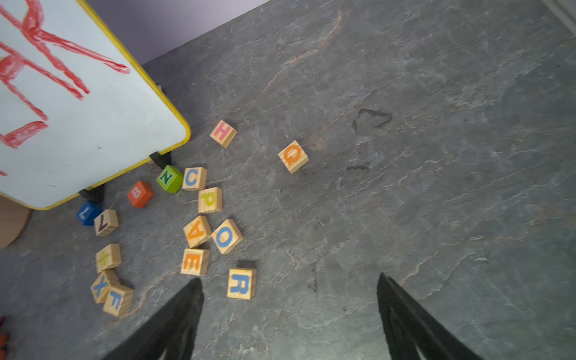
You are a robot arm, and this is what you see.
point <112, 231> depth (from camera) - 33.7 cm.
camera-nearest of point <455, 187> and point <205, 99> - Point <455, 187>.
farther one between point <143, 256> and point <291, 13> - Point <291, 13>.
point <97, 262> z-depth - 32.8 cm.
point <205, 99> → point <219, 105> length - 3.7 cm.
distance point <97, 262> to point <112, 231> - 5.0 cm.
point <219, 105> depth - 34.7 cm.
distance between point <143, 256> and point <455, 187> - 42.5 cm.
